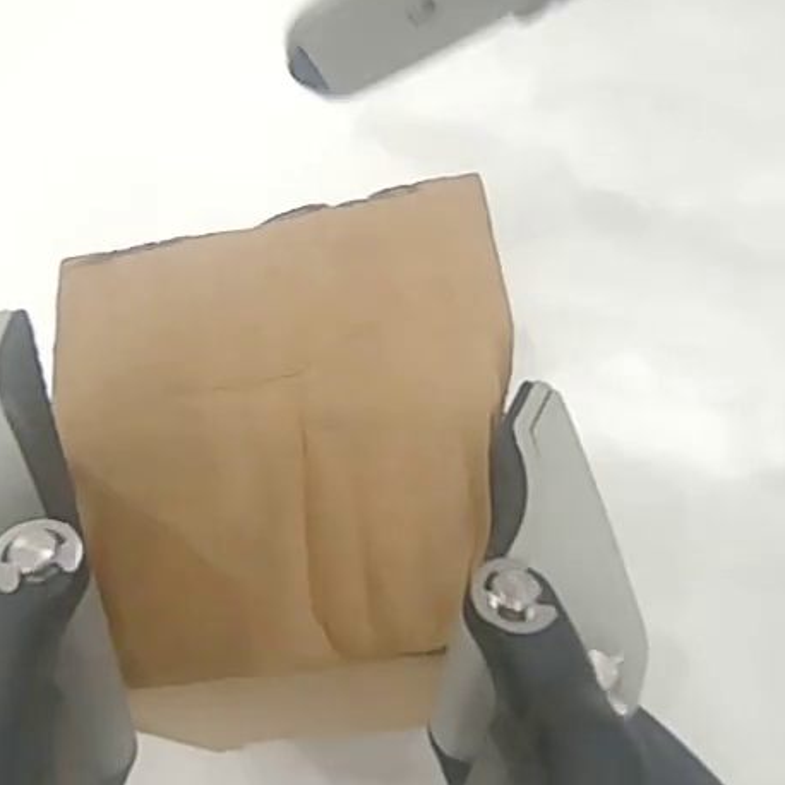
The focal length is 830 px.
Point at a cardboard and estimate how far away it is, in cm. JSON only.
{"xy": [280, 405], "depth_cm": 13.1}
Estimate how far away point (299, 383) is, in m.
0.132
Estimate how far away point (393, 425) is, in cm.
12.9
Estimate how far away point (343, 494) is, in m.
0.127
